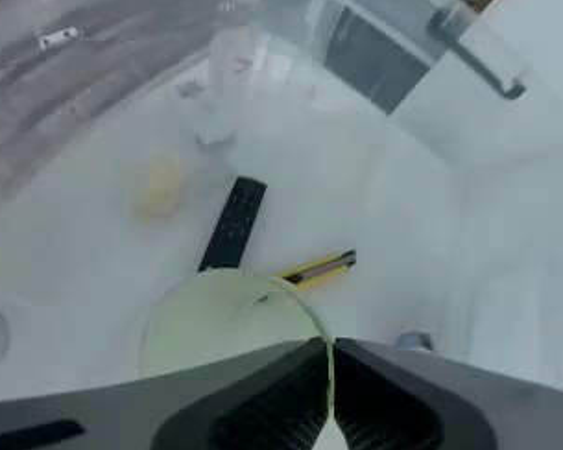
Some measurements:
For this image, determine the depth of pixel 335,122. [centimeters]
49.5 cm
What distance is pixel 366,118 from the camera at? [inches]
20.5 in
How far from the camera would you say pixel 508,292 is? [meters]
0.301 m
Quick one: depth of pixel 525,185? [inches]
13.9 in
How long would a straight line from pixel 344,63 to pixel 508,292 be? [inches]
19.3 in
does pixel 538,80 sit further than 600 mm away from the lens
no
